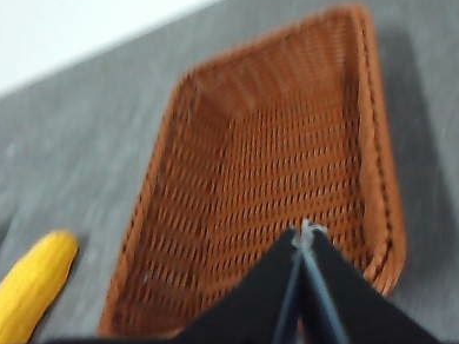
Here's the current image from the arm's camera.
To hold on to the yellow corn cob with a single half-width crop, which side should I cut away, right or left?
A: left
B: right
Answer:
B
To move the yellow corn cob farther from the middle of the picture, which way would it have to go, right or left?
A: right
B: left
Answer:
B
